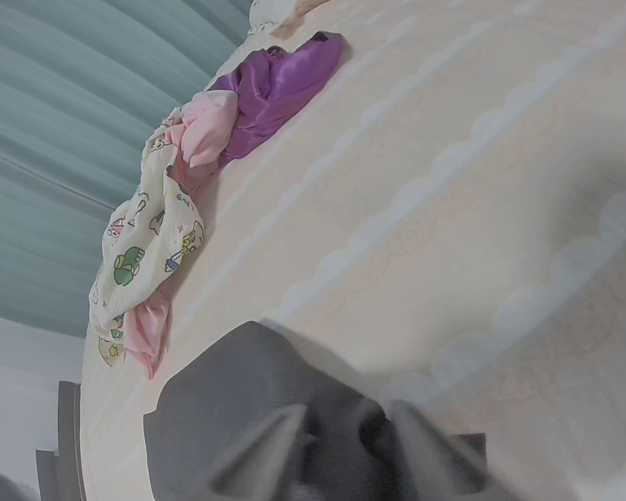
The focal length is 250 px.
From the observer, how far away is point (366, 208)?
0.455ft

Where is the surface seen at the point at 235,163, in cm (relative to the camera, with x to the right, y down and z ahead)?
(-9.4, -10.4, 29.5)

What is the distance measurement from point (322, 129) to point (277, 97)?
74 millimetres

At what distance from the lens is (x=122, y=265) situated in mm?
252

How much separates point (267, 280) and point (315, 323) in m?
0.06

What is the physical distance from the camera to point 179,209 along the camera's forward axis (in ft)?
0.82

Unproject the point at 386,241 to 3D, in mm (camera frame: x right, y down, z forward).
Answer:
(37, -5, 123)

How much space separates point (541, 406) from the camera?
0.178 ft

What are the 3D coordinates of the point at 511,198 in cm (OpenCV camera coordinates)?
(8.4, -2.4, 8.8)

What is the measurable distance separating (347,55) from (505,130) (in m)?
0.20

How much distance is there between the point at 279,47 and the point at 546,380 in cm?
41.9

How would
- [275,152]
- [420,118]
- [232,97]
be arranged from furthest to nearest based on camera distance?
[232,97]
[275,152]
[420,118]

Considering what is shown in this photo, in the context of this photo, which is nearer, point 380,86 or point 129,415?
point 380,86

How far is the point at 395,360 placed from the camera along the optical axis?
97 millimetres

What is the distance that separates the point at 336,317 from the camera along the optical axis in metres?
0.13

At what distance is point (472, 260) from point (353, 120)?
0.453 ft

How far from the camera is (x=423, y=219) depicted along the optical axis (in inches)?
4.46

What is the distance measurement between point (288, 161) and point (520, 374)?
0.21 meters

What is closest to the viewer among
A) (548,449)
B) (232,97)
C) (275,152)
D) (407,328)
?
(548,449)

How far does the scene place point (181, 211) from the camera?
0.25 meters

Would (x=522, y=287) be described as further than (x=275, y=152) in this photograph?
No

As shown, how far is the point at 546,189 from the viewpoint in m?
0.08

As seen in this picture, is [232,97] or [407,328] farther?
[232,97]
